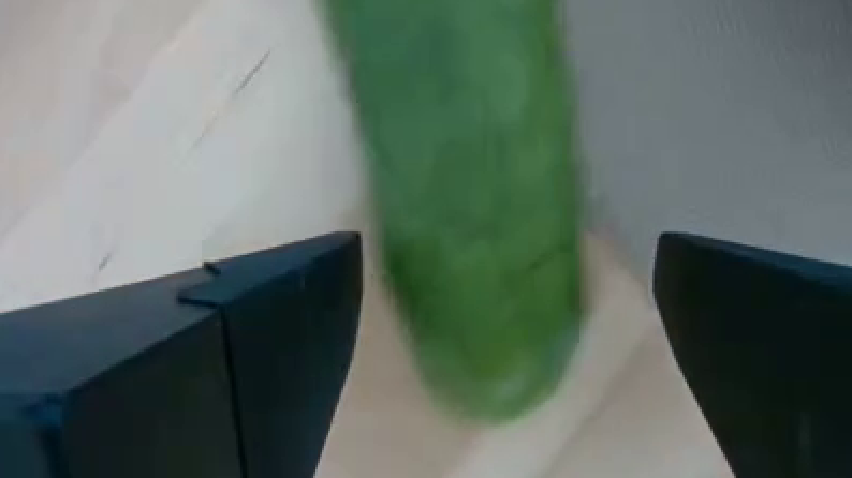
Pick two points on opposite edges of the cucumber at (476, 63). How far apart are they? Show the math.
Actual size: about 3.4 cm
Edges: (353, 97), (562, 40)
Size in the image = sqrt((562 - 353)^2 + (97 - 40)^2) = 217 px
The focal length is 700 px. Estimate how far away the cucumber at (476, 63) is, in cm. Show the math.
Distance = focal length * actual size / size in the image = 700 * 3.4 / 217 = 11.0 cm
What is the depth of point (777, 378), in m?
0.082
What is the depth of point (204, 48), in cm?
13.8
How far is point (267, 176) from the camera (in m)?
0.137
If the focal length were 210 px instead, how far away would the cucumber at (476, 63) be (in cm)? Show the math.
Distance = focal length * actual size / size in the image = 210 * 3.4 / 217 = 3.3 cm
